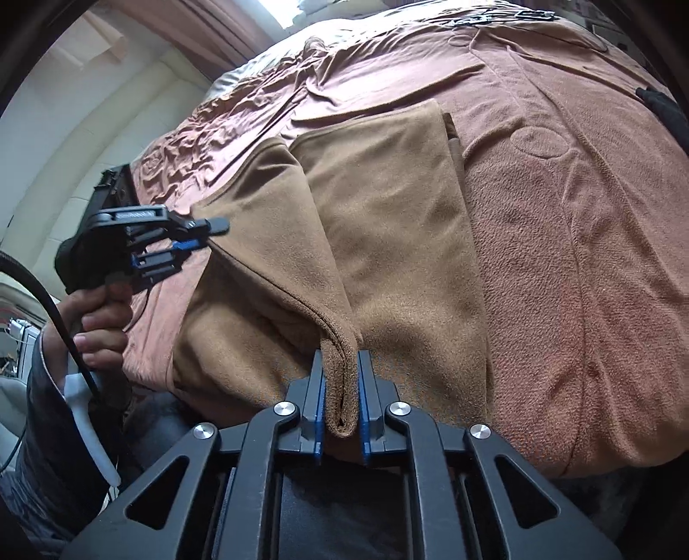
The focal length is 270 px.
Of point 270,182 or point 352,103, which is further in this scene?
point 352,103

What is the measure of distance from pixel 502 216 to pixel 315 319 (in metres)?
0.135

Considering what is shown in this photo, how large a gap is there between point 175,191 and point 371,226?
26.86 inches

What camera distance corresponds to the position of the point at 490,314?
0.434 ft

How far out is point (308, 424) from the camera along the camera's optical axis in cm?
7.3

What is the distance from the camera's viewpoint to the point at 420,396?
0.119 m

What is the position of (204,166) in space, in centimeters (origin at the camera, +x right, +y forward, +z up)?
(-33.9, 55.1, 30.1)

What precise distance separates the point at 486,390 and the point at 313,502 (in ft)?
0.407

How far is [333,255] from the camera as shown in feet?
0.611

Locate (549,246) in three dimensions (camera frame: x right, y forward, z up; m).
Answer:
(0.124, 0.128, 0.026)

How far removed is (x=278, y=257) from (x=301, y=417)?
0.119 m

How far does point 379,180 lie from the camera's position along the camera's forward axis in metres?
0.203

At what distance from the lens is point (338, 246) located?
188 mm

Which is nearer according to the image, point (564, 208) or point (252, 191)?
point (564, 208)

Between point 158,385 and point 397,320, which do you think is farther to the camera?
point 158,385

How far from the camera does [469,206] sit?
0.167m

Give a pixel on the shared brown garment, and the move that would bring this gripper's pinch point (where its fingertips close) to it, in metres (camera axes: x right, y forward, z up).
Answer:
[388,224], offset (0.029, 0.049, 0.080)

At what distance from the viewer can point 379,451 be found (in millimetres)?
67
